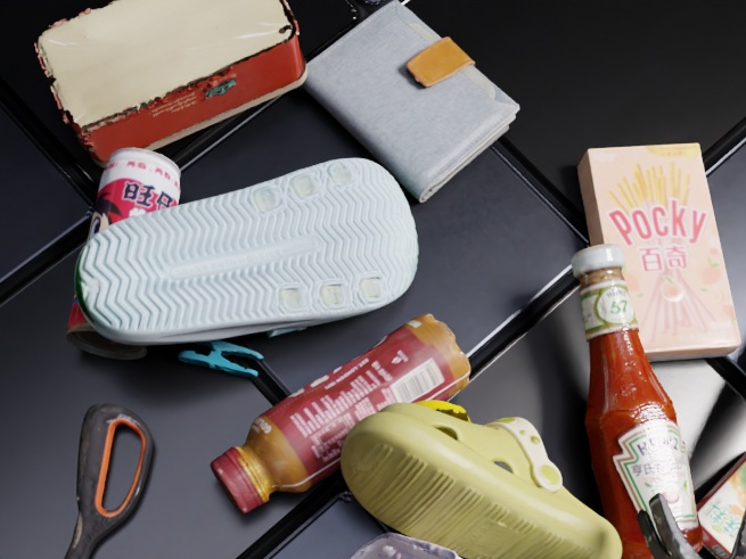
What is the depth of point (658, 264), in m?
0.725
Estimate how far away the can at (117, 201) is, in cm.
69.7
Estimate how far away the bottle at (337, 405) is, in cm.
67.4
